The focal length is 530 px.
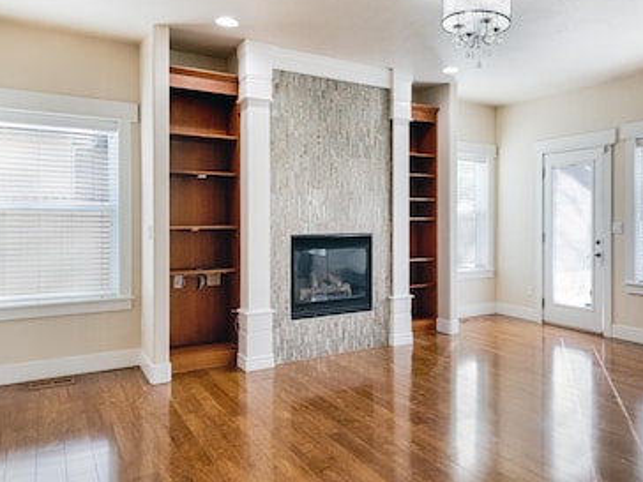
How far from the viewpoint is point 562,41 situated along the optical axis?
4.22 meters

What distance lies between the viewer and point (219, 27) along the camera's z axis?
4398 millimetres

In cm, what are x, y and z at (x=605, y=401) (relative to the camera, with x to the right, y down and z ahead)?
(200, 114, 352)

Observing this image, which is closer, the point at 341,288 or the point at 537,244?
the point at 341,288

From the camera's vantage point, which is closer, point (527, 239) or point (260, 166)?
point (260, 166)

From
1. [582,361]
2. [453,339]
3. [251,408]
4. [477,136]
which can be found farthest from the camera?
[477,136]

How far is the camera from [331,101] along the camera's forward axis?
510 cm

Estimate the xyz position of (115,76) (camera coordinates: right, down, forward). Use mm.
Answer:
(-1699, -1401, 4832)

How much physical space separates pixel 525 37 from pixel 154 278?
3.58 m

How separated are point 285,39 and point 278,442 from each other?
319 cm

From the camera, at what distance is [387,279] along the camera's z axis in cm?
542

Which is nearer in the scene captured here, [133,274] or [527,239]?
[133,274]

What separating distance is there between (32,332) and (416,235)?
3.82m

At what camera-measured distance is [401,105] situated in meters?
5.32

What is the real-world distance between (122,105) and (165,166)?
0.82m

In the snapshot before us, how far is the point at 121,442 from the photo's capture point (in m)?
3.37

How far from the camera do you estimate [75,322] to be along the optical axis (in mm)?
4810

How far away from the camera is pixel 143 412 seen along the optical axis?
386cm

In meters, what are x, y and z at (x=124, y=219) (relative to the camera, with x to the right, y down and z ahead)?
(-1.64, -0.19, 4.90)

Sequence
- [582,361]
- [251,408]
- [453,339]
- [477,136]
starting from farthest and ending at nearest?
[477,136]
[453,339]
[582,361]
[251,408]

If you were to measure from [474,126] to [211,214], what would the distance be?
3.61m

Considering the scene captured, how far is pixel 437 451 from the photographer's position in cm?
294

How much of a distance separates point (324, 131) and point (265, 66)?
78 centimetres
